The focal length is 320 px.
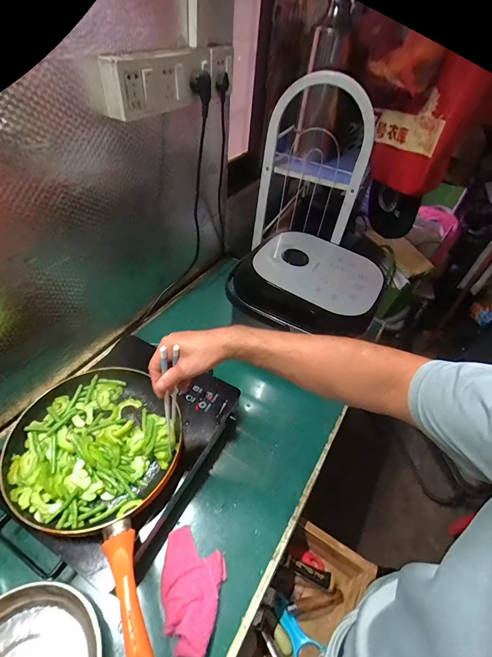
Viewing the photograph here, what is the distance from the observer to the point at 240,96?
1070mm

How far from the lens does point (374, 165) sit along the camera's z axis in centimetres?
120.7

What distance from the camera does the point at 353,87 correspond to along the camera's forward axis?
0.846 meters

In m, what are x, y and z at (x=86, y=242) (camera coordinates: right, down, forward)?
(-0.334, -0.180, 0.677)

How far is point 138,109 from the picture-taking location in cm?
59.0

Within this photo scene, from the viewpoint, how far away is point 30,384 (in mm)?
716

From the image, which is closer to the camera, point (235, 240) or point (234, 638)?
point (234, 638)

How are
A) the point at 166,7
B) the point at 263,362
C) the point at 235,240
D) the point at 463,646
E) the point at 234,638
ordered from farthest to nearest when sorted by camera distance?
the point at 235,240, the point at 166,7, the point at 234,638, the point at 263,362, the point at 463,646

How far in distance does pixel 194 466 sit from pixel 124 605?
0.258 m

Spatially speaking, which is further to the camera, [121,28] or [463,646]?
[121,28]

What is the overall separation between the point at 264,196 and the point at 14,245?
0.742m

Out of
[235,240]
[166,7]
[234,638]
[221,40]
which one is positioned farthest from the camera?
[235,240]

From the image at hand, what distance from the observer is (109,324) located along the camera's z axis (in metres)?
0.832

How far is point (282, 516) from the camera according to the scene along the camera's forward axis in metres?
0.617

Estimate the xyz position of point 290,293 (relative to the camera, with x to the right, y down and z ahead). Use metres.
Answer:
(0.093, -0.073, 0.671)

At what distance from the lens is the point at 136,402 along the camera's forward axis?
0.654m

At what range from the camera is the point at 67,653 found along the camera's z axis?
0.462 metres

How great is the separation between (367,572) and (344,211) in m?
0.913

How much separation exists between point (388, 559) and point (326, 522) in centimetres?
26.4

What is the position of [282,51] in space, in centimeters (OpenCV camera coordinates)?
(11.4, -85.9, 100.2)

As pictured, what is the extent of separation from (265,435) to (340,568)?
306 mm

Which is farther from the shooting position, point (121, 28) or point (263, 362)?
point (121, 28)

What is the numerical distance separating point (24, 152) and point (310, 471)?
77.2 centimetres
